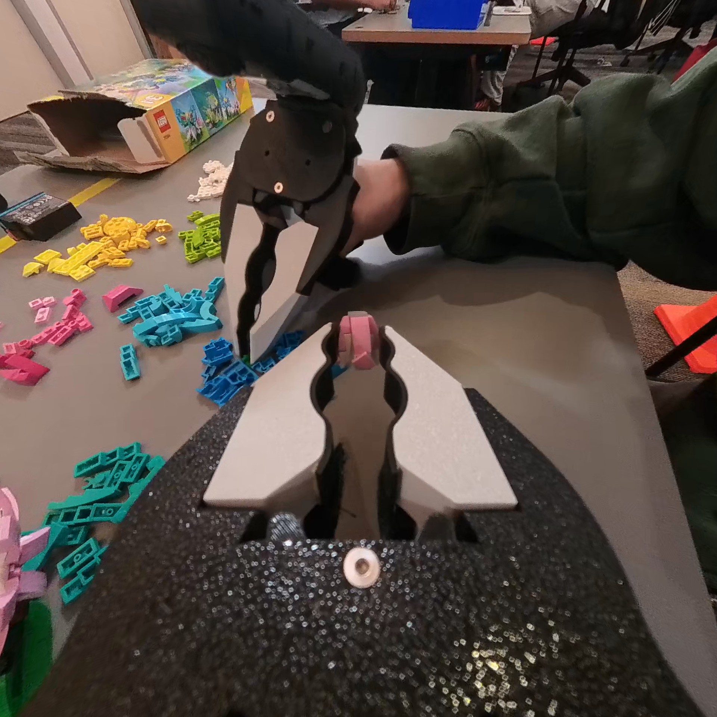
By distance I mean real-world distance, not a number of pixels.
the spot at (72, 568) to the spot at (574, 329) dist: 333 mm
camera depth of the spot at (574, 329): 227 mm
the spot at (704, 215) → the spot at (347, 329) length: 260 mm
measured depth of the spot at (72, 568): 143 mm
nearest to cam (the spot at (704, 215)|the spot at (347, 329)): The spot at (347, 329)
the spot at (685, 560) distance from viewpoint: 142 mm
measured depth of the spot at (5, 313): 253 mm
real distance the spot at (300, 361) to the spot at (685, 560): 202 mm
